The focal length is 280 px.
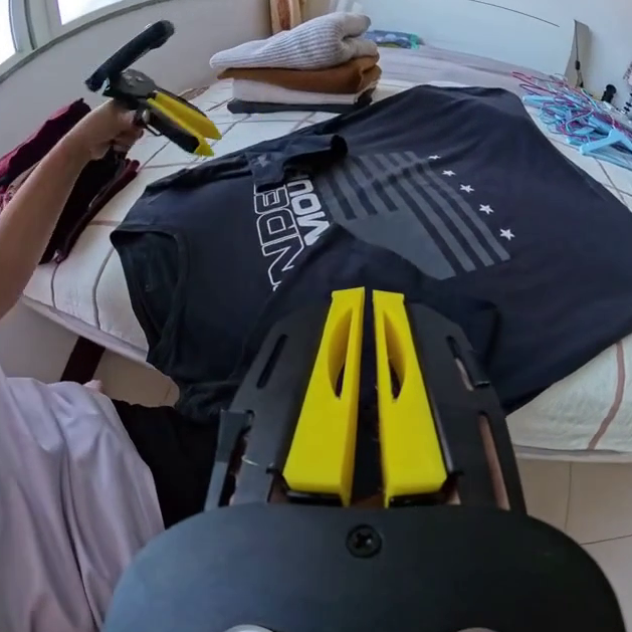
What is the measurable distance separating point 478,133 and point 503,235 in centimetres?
28.8

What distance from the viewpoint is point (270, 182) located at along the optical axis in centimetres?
39.9

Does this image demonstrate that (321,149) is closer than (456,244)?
No

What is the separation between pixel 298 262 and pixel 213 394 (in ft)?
0.535

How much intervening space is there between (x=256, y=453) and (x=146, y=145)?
0.924 metres

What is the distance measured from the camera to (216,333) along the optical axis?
0.999ft

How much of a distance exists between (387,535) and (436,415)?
0.114 ft

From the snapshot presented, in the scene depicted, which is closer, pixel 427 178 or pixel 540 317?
pixel 540 317

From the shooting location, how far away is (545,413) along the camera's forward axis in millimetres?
215

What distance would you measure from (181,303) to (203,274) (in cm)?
4.3

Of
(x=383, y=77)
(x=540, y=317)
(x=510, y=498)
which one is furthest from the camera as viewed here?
(x=383, y=77)

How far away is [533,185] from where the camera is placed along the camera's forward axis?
339 mm

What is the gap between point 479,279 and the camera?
262mm

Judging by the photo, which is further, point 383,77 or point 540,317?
point 383,77

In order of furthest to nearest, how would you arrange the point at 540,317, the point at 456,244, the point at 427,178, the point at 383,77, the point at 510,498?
the point at 383,77
the point at 427,178
the point at 456,244
the point at 540,317
the point at 510,498

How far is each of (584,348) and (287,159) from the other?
0.474 metres

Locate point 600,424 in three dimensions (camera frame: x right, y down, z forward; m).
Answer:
(0.315, 0.123, 0.193)

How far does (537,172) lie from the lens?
0.356m

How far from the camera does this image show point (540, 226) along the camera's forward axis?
0.954 feet

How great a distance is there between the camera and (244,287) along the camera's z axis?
309 millimetres

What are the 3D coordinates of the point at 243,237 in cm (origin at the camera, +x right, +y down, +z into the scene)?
(-9.1, -9.6, 34.2)

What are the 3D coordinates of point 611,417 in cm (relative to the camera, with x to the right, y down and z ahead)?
(32.6, 11.4, 18.5)

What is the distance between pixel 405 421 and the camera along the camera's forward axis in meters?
0.067
